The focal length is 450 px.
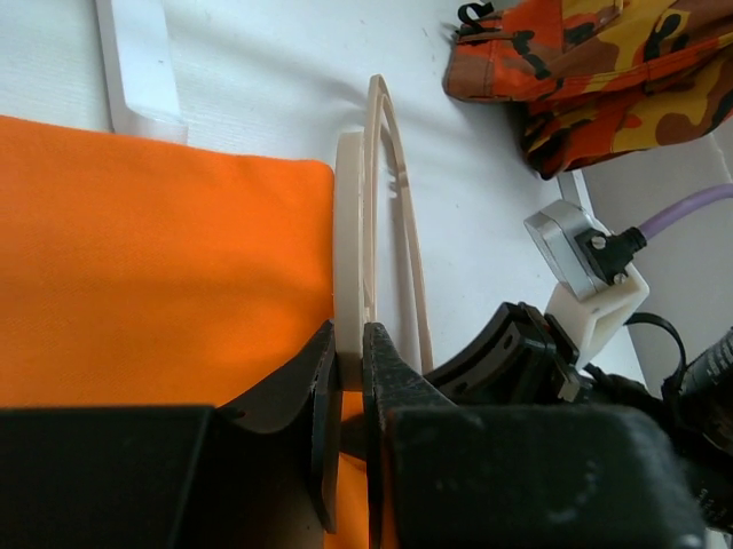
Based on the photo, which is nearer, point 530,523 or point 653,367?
point 530,523

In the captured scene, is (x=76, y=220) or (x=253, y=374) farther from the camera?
(x=253, y=374)

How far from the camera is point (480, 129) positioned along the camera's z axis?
0.485m

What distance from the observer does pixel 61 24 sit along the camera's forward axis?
0.773 feet

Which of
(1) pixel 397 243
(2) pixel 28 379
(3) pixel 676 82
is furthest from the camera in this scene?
(3) pixel 676 82

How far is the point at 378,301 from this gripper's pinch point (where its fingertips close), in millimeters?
165

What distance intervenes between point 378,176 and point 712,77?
0.301 metres

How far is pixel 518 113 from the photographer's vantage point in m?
0.543

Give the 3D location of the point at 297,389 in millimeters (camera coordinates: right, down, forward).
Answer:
(-14, 21, 87)

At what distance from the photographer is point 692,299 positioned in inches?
22.19

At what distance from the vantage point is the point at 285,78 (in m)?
0.327

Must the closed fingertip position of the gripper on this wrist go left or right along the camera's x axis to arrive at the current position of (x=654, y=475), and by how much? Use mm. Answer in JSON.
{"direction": "right", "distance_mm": 25}

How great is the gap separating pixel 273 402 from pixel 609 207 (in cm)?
67.5

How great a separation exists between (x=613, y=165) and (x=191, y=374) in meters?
0.639

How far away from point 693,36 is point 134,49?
414 millimetres

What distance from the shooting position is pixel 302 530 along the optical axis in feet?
0.233

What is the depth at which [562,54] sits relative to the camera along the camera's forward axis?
0.424m

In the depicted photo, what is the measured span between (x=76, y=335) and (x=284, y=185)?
0.133 metres

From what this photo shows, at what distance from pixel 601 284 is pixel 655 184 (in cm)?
50.1

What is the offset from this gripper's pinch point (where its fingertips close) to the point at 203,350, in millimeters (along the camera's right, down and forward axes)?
(-73, 17, 61)

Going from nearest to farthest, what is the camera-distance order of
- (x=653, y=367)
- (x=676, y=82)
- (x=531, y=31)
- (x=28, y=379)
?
(x=28, y=379)
(x=676, y=82)
(x=531, y=31)
(x=653, y=367)

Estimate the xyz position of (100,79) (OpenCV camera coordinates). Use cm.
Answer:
(-14.5, -10.9, 23.9)

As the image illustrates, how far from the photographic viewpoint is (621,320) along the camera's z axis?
19.8 cm

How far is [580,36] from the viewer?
0.413 m

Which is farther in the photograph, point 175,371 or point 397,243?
point 397,243

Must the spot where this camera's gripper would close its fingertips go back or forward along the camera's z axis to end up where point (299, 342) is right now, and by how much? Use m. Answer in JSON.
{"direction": "forward", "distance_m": 0.092}

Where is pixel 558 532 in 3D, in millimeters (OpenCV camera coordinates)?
(12, 16, 28)
